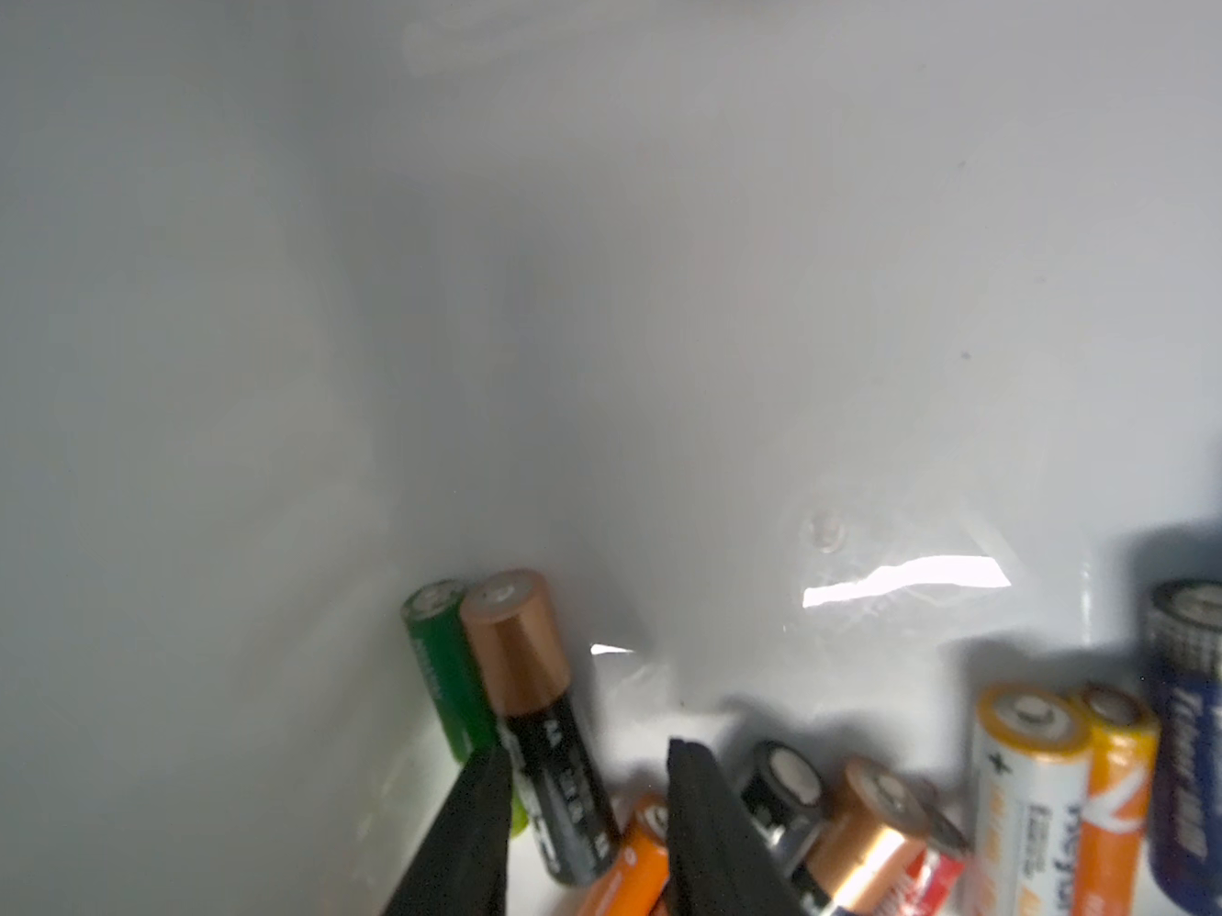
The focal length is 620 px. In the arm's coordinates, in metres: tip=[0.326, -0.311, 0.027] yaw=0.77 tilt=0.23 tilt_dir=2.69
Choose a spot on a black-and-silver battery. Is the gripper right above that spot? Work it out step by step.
Black-and-silver battery: at (781, 787)
Where the gripper would land: (595, 702)
Offset right in the picture ≈ 0.031 m
Offset up in the picture ≈ -0.010 m
Picture right, in the arm's axes = (cos(yaw), sin(yaw)) = (cos(0.77), sin(0.77)) = (0.718, 0.696)
Picture up, in the arm's axes = (-sin(yaw), cos(yaw)) = (-0.696, 0.718)
Move = offset right × picture right + offset up × picture up = 0.031 × (0.718, 0.696) + (-0.010) × (-0.696, 0.718) = (0.029, 0.014) m
Goal = tip + move = (0.326, -0.311) + (0.029, 0.014) = (0.355, -0.297) m
Length of the move = √(0.029² + 0.014²) = 0.032 m
Lined up (within 0.02 m)? 0.032 ≥ 0.02, so no
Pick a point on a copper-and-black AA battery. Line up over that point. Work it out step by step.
Copper-and-black AA battery: at (506, 611)
Where the gripper would land: (595, 702)
Offset right in the picture ≈ -0.013 m
Offset up in the picture ≈ 0.020 m
Picture right, in the arm's axes = (cos(yaw), sin(yaw)) = (cos(0.77), sin(0.77)) = (0.718, 0.696)
Picture up, in the arm's axes = (-sin(yaw), cos(yaw)) = (-0.696, 0.718)
Move = offset right × picture right + offset up × picture up = -0.013 × (0.718, 0.696) + 0.020 × (-0.696, 0.718) = (-0.023, 0.005) m
Goal = tip + move = (0.326, -0.311) + (-0.023, 0.005) = (0.303, -0.306) m
Length of the move = √((-0.023)² + 0.005²) = 0.024 m
Lined up already (within 0.02 m)? 0.024 ≥ 0.02, so no
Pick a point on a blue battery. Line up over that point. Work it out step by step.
Blue battery: at (1216, 631)
Where the gripper would land: (595, 702)
Offset right in the picture ≈ 0.084 m
Offset up in the picture ≈ 0.023 m
Picture right, in the arm's axes = (cos(yaw), sin(yaw)) = (cos(0.77), sin(0.77)) = (0.718, 0.696)
Picture up, in the arm's axes = (-sin(yaw), cos(yaw)) = (-0.696, 0.718)
Move = offset right × picture right + offset up × picture up = 0.084 × (0.718, 0.696) + 0.023 × (-0.696, 0.718) = (0.044, 0.075) m
Goal = tip + move = (0.326, -0.311) + (0.044, 0.075) = (0.370, -0.236) m
Length of the move = √(0.044² + 0.075²) = 0.087 m
Lined up already (within 0.02 m)? 0.087 ≥ 0.02, so no
